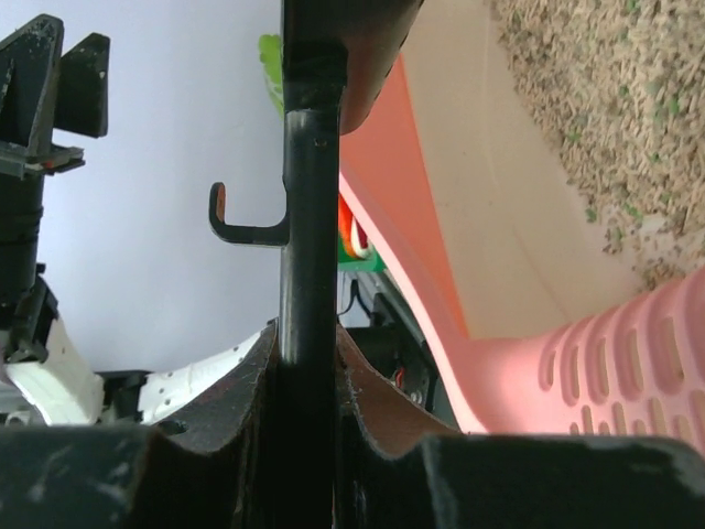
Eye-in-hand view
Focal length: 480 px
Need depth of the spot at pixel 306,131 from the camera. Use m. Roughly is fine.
approximately 0.10 metres
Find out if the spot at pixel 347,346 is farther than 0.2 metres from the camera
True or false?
false
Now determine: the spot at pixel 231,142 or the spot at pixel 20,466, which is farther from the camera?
the spot at pixel 231,142
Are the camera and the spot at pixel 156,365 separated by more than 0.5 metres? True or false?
true
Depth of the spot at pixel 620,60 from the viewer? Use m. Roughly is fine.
approximately 0.23 metres
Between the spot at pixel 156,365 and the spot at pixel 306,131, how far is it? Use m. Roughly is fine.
approximately 0.82 metres
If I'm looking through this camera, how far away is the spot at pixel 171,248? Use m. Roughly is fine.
approximately 0.75 metres
